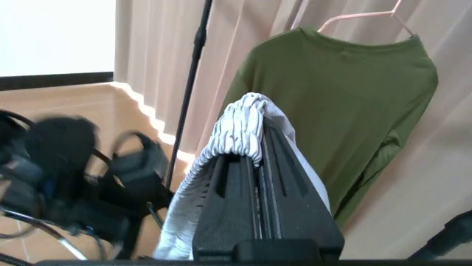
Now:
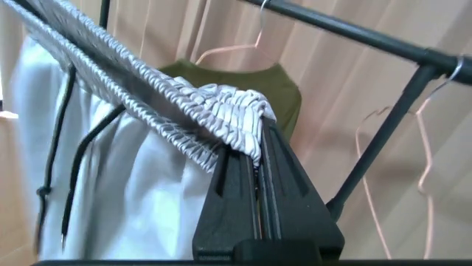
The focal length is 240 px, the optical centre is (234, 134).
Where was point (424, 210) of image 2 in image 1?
out of view
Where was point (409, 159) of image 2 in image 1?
out of view
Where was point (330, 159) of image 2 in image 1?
[452, 158]
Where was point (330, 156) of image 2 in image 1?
[454, 155]
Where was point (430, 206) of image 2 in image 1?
out of view
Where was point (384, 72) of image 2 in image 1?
out of view
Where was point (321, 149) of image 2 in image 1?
[440, 145]
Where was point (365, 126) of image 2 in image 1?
out of view
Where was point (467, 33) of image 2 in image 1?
out of view
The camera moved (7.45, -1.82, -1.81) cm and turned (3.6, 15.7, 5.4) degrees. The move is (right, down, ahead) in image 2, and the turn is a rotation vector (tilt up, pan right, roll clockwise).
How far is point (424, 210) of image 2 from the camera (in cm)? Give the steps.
Same point in image 1: out of view, so can't triangulate
Estimated depth ≈ 64.4 cm
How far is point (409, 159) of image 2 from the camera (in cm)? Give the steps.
Same point in image 1: out of view, so can't triangulate
Estimated depth ≈ 62.2 cm
